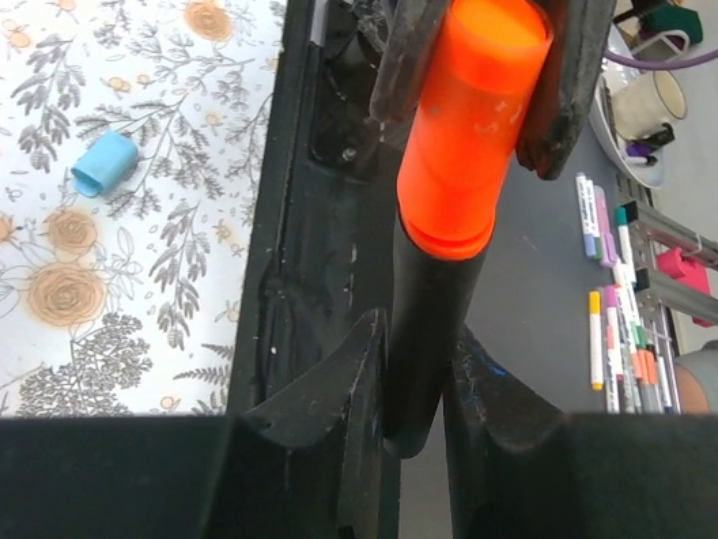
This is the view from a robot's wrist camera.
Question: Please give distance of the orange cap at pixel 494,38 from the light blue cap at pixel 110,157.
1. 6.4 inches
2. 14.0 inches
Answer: 2

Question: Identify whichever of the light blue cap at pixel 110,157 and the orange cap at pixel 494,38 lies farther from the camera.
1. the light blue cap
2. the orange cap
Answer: 1

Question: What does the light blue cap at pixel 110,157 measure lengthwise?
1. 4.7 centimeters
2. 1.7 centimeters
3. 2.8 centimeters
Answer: 1

